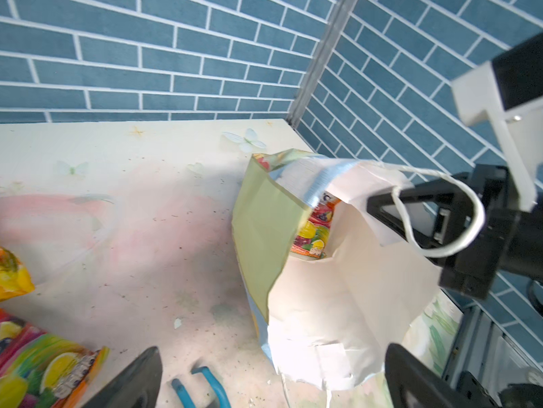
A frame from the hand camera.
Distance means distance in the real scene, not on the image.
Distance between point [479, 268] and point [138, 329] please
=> 0.334 m
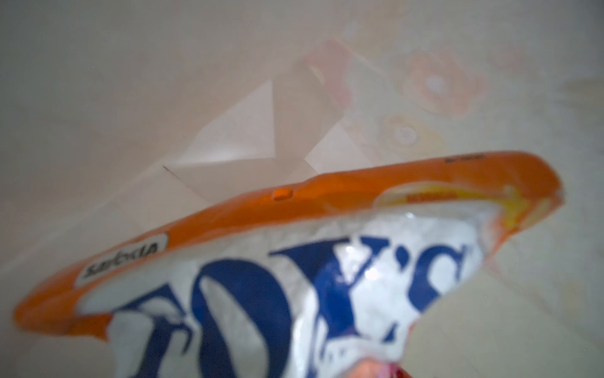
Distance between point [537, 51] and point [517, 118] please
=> 0.078 m
